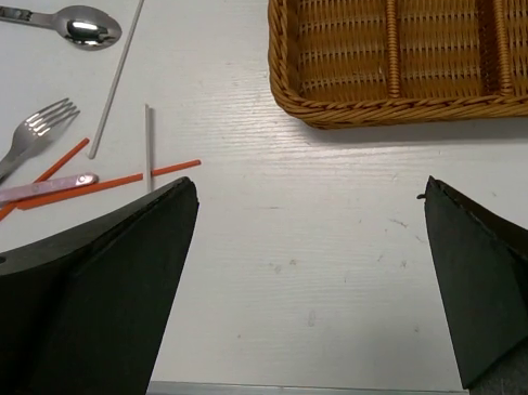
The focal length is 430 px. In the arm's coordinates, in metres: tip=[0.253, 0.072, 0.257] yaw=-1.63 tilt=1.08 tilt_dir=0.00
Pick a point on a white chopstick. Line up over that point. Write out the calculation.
White chopstick: pixel (126, 49)
Where the gripper would land: (349, 210)
Offset right in the image ≈ -0.228 m
Offset up in the image ≈ 0.162 m
Image right, in the arm's axes = (cos(yaw), sin(yaw)) = (cos(-1.63), sin(-1.63)) = (-0.059, -0.998)
Image up, in the arm's axes = (-sin(yaw), cos(yaw)) = (0.998, -0.059)
Move = offset right × image right + offset up × image up = -0.228 × (-0.059, -0.998) + 0.162 × (0.998, -0.059) = (0.175, 0.218) m
Goal = tip + move = (0.253, 0.072) + (0.175, 0.218) = (0.428, 0.290) m
Length of the move = √(0.175² + 0.218²) = 0.280 m
Lined up before moving (within 0.02 m)? 0.280 ≥ 0.02, so no
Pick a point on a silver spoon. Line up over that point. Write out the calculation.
Silver spoon: pixel (85, 26)
Where the gripper would land: (349, 210)
Offset right in the image ≈ -0.271 m
Offset up in the image ≈ 0.186 m
Image right, in the arm's axes = (cos(yaw), sin(yaw)) = (cos(-1.63), sin(-1.63)) = (-0.059, -0.998)
Image up, in the arm's axes = (-sin(yaw), cos(yaw)) = (0.998, -0.059)
Move = offset right × image right + offset up × image up = -0.271 × (-0.059, -0.998) + 0.186 × (0.998, -0.059) = (0.202, 0.259) m
Goal = tip + move = (0.253, 0.072) + (0.202, 0.259) = (0.455, 0.331) m
Length of the move = √(0.202² + 0.259²) = 0.328 m
Lined up before moving (within 0.02 m)? 0.328 ≥ 0.02, so no
